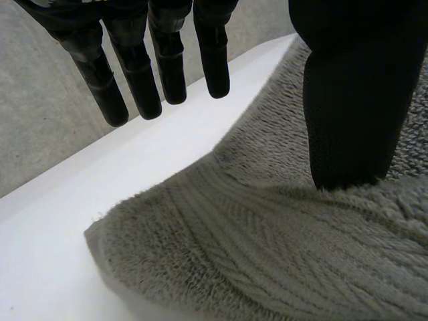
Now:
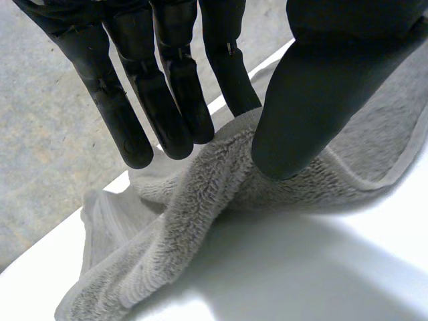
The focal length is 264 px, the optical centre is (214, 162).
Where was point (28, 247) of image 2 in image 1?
out of view
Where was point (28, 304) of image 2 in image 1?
out of view
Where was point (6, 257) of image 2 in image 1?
out of view
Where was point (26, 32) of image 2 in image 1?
out of view
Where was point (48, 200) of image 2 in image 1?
out of view
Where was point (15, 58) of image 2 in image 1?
out of view
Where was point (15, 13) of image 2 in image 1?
out of view
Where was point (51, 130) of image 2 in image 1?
out of view
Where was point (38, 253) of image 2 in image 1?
out of view
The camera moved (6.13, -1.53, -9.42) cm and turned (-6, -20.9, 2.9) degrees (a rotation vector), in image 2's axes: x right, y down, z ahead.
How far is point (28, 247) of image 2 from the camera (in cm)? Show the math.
Match in image 1: out of view, so can't triangulate
Depth by eye ≈ 62.7 cm
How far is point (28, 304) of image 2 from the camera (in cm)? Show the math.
Match in image 1: out of view, so can't triangulate
Depth by eye ≈ 34.6 cm
